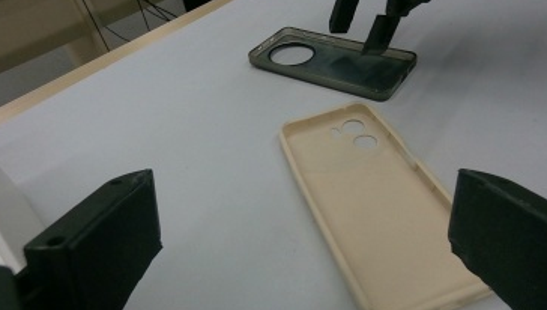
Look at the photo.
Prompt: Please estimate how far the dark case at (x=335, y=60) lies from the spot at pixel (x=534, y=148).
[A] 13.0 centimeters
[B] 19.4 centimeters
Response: [B] 19.4 centimeters

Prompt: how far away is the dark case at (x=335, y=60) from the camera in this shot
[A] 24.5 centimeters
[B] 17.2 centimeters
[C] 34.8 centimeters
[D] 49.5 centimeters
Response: [C] 34.8 centimeters

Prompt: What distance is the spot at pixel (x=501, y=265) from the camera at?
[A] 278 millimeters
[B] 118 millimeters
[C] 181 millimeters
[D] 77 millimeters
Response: [D] 77 millimeters

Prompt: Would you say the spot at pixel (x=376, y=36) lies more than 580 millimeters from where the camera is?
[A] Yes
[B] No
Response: [B] No

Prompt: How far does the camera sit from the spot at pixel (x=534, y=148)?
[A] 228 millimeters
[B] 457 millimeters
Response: [A] 228 millimeters

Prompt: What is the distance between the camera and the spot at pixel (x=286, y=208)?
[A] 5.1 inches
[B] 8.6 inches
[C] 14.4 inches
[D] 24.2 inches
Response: [B] 8.6 inches

